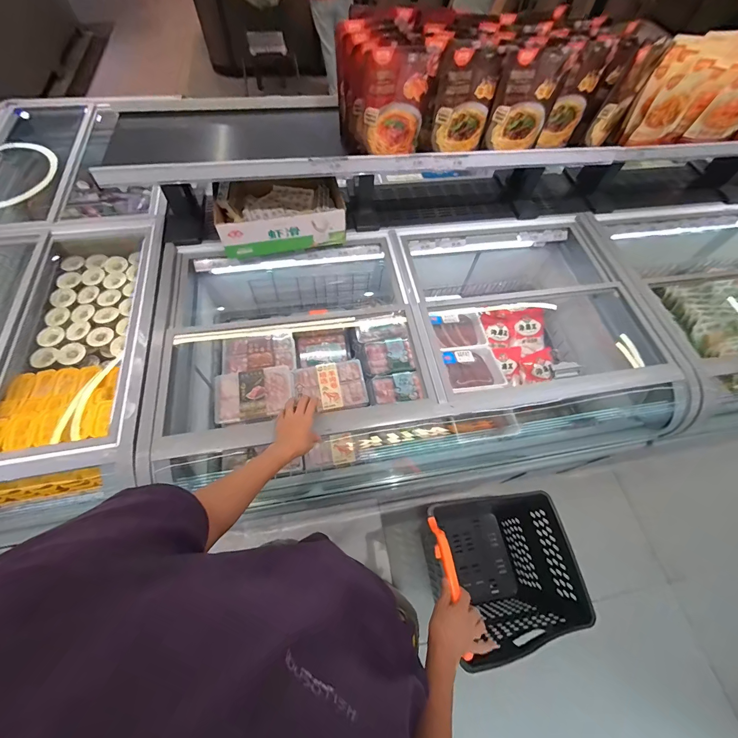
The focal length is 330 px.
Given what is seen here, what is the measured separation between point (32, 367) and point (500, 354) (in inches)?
72.34

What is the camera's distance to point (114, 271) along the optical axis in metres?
1.53

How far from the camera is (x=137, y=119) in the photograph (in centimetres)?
98.6

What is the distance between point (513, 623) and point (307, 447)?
892mm

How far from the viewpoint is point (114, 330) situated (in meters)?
1.42

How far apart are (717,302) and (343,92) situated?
1.75 meters

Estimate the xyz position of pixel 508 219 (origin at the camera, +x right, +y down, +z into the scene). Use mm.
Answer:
(496, -534, 1180)

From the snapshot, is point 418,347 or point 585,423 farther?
point 585,423

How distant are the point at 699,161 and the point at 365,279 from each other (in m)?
1.50

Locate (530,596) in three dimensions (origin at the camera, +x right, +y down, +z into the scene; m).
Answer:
(0.592, 0.836, 1.217)

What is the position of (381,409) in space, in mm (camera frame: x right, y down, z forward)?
(33, 102, 836)

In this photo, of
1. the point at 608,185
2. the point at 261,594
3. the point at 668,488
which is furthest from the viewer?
the point at 668,488

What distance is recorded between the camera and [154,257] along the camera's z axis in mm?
1011

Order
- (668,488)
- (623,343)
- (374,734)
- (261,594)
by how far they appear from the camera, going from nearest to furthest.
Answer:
(374,734), (261,594), (623,343), (668,488)

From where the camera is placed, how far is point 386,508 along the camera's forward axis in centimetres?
150.3

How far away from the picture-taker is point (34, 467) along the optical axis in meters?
0.73

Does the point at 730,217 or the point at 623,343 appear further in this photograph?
the point at 730,217

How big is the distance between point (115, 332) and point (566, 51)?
1786 millimetres

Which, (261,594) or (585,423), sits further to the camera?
(585,423)

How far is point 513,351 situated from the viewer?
4.313 ft

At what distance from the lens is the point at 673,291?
1517 millimetres

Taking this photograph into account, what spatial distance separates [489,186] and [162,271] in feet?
3.88

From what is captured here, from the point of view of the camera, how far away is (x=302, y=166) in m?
0.88
